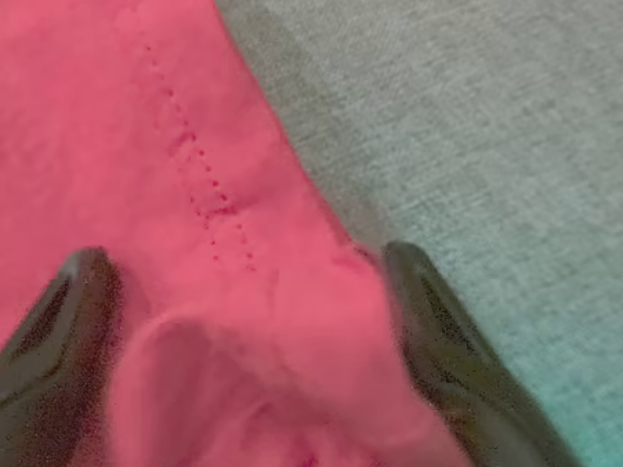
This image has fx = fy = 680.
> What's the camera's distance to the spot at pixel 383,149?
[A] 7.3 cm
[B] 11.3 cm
B
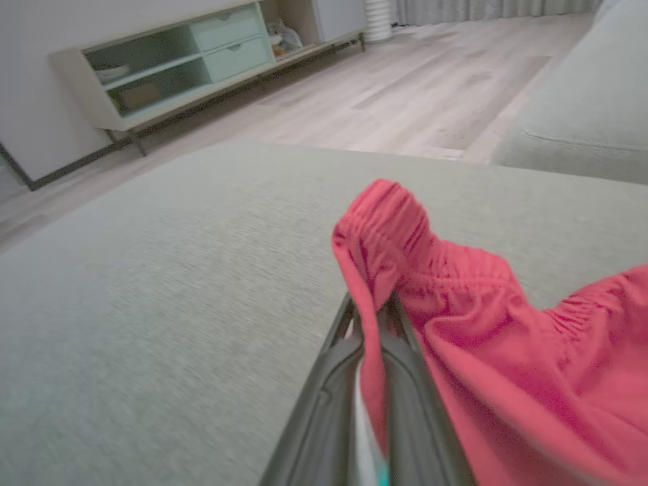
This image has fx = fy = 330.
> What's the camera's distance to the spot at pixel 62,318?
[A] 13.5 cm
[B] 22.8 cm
B
